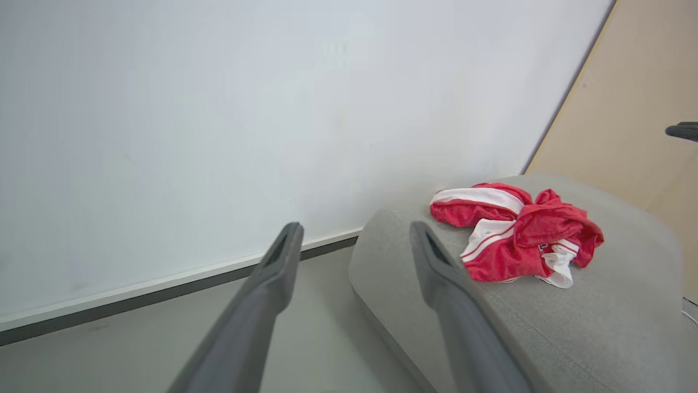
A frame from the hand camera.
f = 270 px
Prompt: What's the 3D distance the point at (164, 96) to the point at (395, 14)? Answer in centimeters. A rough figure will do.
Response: Close to 51 centimeters.

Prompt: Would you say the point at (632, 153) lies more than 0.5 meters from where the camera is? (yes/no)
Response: yes

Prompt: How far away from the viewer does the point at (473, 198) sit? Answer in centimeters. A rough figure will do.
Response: 50 centimeters.

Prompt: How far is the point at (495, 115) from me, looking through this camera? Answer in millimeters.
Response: 1077 millimeters from the camera.

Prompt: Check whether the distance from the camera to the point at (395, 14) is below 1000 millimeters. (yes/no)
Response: yes

